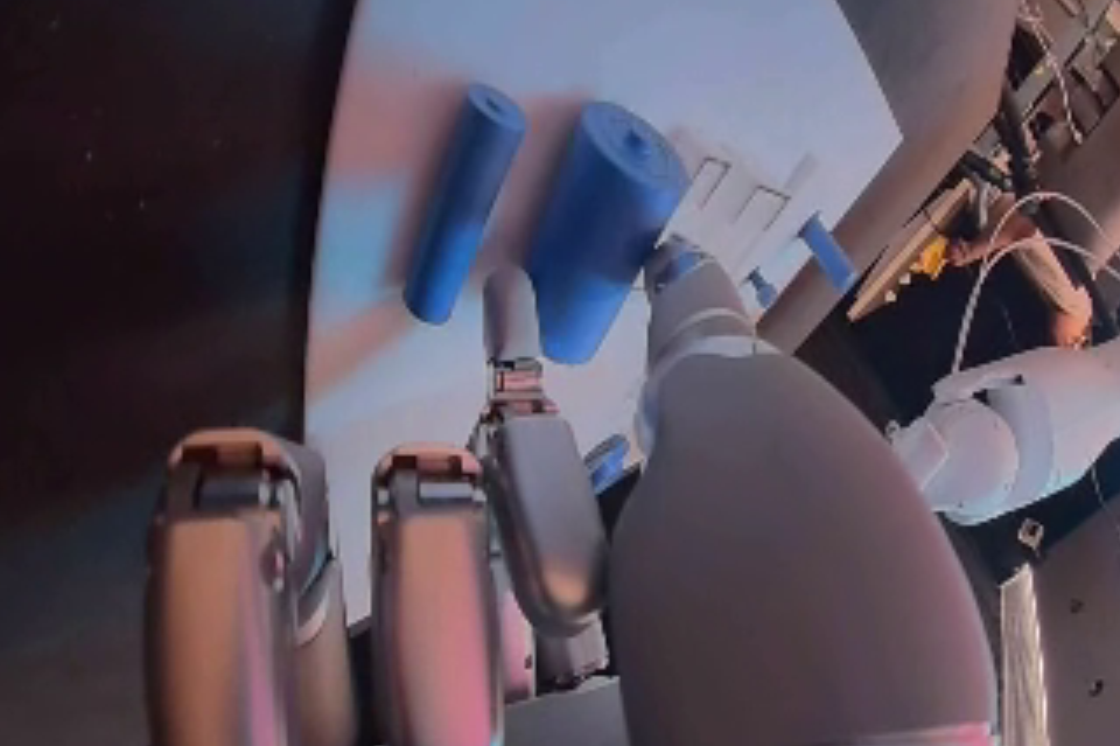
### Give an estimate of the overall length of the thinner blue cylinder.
47 mm

